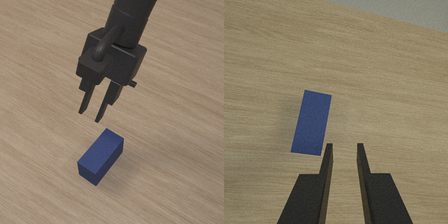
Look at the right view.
Which would the camera see as farther away: pixel (370, 11) or the block at (312, 124)?
Pixel (370, 11), it's more distant.
quick check: pixel (438, 155) or pixel (312, 96) closer to cam?
Pixel (312, 96) is the nearer one.
Tell me the distance between the camera and pixel (264, 92). In meters, please.
It's roughly 0.208 meters from the lens.
Now find how far pixel (312, 96) is from the block at (312, 124). In meters, please.
0.037 meters
From this vantage point, how far off is pixel (353, 185), in meters?
Somewhere near 0.194 meters.
